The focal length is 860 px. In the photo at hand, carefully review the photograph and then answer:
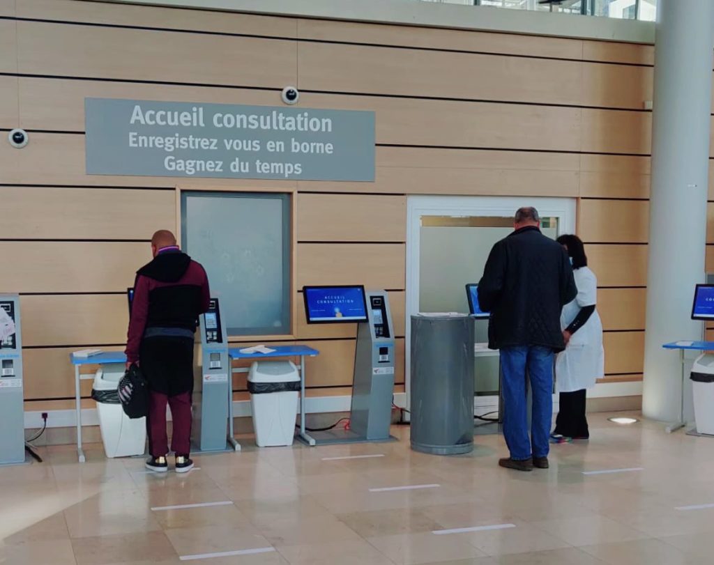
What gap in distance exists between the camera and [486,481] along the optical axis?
5230 mm

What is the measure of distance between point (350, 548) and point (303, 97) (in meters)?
3.86

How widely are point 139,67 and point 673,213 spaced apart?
4.45 meters

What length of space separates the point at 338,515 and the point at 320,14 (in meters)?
3.95

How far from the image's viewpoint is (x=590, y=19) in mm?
7449

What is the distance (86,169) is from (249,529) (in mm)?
3208

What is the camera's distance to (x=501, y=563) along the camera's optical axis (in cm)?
379

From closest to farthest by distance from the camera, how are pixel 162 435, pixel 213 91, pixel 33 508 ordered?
1. pixel 33 508
2. pixel 162 435
3. pixel 213 91

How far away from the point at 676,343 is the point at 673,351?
0.52 metres

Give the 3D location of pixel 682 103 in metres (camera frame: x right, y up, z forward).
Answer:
(2.70, 1.49, 7.12)

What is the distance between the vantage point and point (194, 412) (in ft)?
20.5

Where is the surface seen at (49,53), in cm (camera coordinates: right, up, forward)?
(-220, 164, 615)

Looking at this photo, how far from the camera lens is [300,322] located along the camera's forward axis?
267 inches

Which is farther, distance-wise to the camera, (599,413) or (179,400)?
(599,413)

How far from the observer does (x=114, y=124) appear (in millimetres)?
6305

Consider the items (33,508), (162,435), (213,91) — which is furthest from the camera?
(213,91)

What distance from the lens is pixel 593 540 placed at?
4113 mm

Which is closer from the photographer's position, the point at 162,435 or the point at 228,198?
the point at 162,435

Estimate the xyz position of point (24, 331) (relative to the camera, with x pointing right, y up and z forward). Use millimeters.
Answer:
(-2387, -351, 6172)

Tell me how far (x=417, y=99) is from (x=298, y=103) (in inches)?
39.6

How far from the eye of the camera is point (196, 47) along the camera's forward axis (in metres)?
6.48

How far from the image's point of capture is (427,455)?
5898mm

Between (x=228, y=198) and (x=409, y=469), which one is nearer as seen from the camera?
(x=409, y=469)
